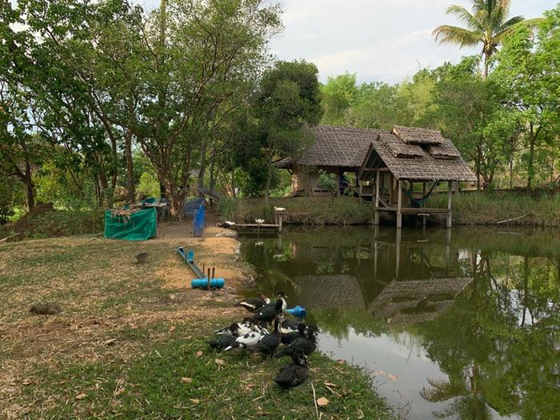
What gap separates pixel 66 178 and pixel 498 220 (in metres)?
21.1

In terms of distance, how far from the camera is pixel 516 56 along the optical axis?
68.0ft

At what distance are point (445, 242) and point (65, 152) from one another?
14882 mm

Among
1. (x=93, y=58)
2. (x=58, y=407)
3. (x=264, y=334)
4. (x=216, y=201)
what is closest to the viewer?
(x=58, y=407)

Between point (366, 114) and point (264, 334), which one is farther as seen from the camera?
point (366, 114)

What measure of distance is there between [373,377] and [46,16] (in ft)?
50.8

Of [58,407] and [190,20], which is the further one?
[190,20]

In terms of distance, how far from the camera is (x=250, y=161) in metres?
19.8

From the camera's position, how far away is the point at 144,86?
13.9 m

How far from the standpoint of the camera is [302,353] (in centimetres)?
409

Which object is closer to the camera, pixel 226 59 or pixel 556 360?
pixel 556 360

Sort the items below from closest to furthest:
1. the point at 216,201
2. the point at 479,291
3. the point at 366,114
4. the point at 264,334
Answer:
the point at 264,334
the point at 479,291
the point at 216,201
the point at 366,114

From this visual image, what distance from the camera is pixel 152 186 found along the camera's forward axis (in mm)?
30969

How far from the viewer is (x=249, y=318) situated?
5047mm

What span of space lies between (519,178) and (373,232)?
15.7 m

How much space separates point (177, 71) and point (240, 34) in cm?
272

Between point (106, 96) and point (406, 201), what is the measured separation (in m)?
15.7

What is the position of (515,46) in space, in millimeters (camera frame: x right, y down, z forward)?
(12160, -8423, 20703)

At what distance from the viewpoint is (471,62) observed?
24.6 meters

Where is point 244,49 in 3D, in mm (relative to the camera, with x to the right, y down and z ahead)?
(-1377, -6220, 15516)

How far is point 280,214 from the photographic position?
17.8 metres

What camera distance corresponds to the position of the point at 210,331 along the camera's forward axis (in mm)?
5027

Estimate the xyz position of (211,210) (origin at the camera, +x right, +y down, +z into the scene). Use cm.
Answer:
(-357, 4, 2094)
